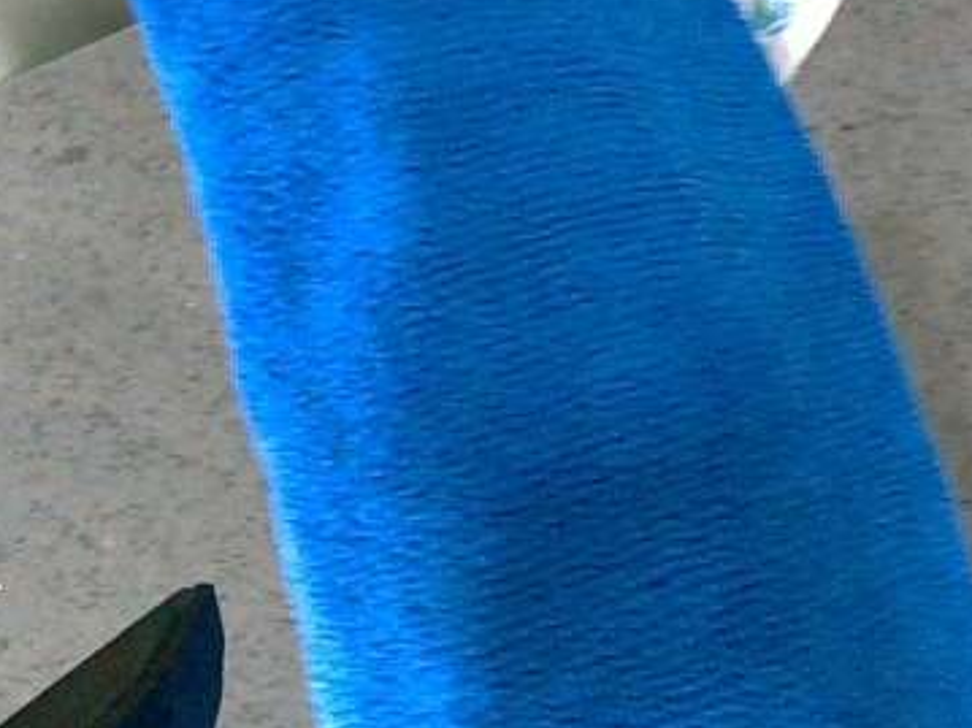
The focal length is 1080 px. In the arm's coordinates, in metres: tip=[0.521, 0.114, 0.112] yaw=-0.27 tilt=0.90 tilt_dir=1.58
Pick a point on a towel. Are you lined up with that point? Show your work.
Towel: pixel (578, 469)
Spot straight below the gripper: (710, 668)
Offset right in the image ≈ -0.014 m
Offset up in the image ≈ 0.025 m
Image right, in the arm's axes = (cos(yaw), sin(yaw)) = (cos(-0.27), sin(-0.27)) = (0.964, -0.267)
Image up, in the arm's axes = (-sin(yaw), cos(yaw)) = (0.267, 0.964)
Move = offset right · image right + offset up · image up = -0.014 · (0.964, -0.267) + 0.025 · (0.267, 0.964) = (-0.007, 0.028) m
Target = tip + move = (0.521, 0.114) + (-0.007, 0.028) = (0.514, 0.142) m
Distance to move = √((-0.007)² + 0.028²) = 0.029 m
Lined up (within 0.02 m)? 0.029 ≥ 0.02, so no
